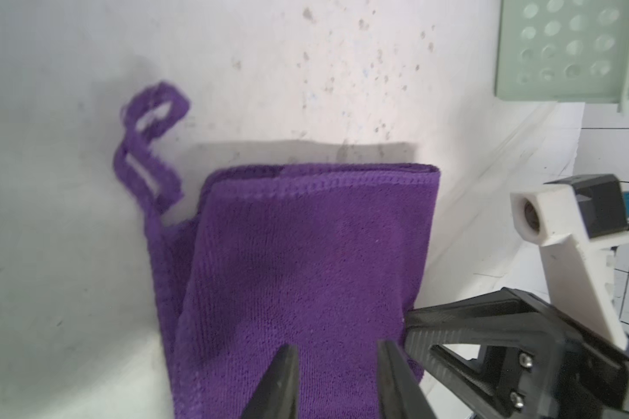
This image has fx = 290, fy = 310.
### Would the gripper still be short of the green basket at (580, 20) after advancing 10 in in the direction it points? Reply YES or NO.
NO

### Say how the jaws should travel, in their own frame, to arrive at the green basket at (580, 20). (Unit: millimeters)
Move 173 mm to the right, 95 mm up and 160 mm forward.

